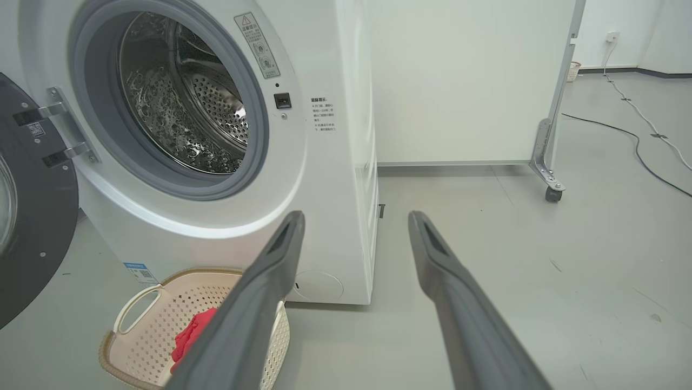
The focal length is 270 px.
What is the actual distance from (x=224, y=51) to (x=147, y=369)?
1.832ft

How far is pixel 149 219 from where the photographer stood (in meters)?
0.52

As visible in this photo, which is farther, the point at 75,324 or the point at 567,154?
the point at 567,154

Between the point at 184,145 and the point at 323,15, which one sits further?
the point at 184,145

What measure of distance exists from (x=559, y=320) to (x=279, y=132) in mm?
671

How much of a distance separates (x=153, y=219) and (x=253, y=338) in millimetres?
582

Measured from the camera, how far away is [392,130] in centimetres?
96.4

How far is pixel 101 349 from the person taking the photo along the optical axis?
0.41m

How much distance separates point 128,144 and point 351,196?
0.42 meters

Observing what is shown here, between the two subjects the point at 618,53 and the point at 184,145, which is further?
the point at 618,53

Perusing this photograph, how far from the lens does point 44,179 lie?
1.318ft

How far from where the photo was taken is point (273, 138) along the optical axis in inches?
16.03

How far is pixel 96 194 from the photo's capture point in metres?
0.50

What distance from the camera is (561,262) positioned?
66.5 centimetres

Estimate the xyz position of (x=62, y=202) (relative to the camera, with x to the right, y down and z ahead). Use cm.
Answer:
(-46.7, -1.5, 42.6)

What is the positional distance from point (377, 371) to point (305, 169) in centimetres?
39.4

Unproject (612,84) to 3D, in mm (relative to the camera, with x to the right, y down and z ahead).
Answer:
(2081, -984, 1947)

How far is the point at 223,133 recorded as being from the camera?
82.5 centimetres

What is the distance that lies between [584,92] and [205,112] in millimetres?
2467

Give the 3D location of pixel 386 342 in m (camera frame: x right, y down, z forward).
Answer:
(0.088, 0.265, 0.537)

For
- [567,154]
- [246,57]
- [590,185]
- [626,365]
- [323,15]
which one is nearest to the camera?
[323,15]

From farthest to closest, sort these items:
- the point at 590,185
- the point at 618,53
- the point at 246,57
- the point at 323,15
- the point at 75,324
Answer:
the point at 618,53
the point at 590,185
the point at 75,324
the point at 246,57
the point at 323,15

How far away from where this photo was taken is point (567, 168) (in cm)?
103.3
